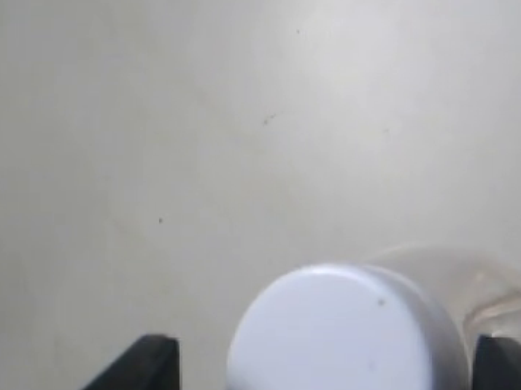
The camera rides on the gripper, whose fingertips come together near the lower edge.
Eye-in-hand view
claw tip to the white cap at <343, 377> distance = 11 millimeters
